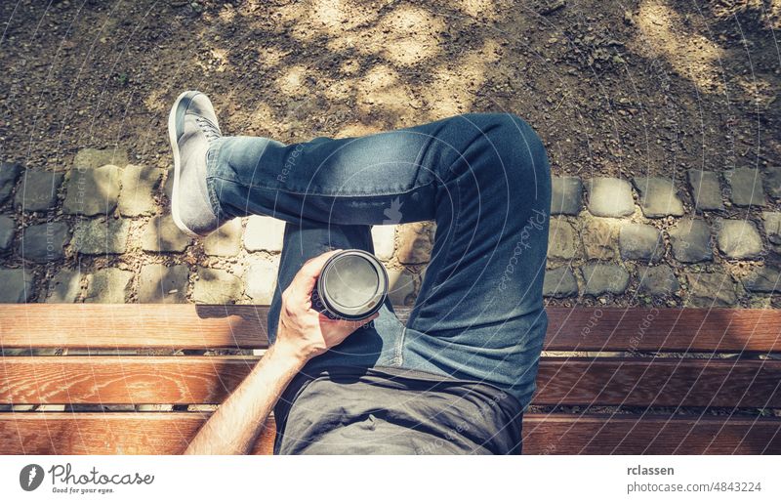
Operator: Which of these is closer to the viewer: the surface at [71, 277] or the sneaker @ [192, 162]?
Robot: The sneaker @ [192, 162]
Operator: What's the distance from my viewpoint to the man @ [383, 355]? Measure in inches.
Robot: 37.2in
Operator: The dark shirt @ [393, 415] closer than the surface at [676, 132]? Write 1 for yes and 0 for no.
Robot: 1
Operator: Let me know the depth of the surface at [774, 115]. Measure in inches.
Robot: 51.0in
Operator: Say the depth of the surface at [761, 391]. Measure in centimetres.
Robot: 97.9cm
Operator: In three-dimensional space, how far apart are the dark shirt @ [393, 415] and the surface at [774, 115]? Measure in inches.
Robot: 41.0in
